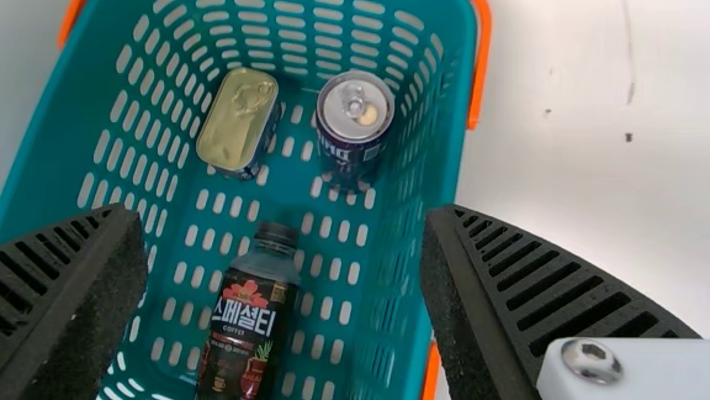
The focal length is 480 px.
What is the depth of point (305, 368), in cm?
44.0
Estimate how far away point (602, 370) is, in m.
0.064
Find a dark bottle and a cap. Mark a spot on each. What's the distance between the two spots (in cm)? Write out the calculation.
Dark bottle: at (245, 341), depth: about 38.2 cm
Cap: at (273, 231), depth: about 41.8 cm
Gap across the image: about 8.5 cm
Depth gap = 41.8 - 38.2 = 3.6 cm
Total distance = sqrt(gap across the image^2 + depth gap^2) = sqrt(8.5^2 + 3.6^2) = 9.2 cm
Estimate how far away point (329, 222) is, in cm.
47.7
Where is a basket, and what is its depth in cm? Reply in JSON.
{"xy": [194, 1], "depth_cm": 41.2}
